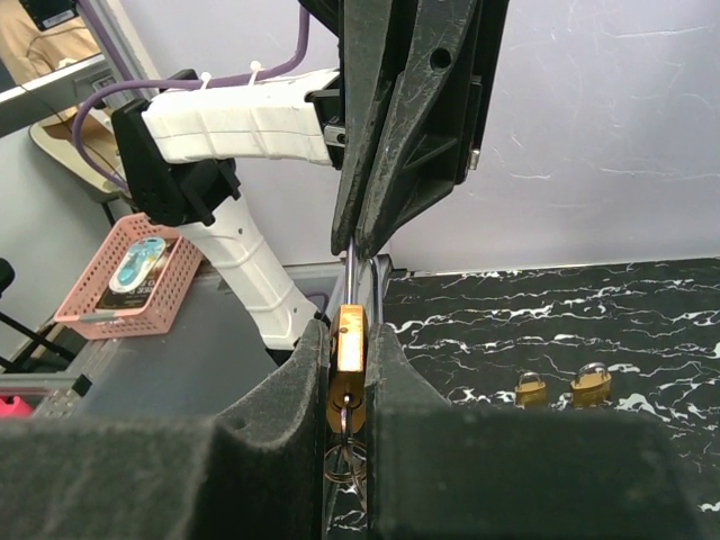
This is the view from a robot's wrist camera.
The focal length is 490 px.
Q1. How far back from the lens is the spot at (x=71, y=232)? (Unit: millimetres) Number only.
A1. 2611

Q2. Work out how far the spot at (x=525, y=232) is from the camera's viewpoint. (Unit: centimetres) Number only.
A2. 81.0

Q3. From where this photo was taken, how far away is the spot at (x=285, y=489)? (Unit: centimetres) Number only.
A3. 6.4

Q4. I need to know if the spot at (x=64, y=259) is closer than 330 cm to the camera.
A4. Yes

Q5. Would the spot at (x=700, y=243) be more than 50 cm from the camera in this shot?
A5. Yes

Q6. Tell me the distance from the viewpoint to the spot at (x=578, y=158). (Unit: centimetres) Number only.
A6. 70.1

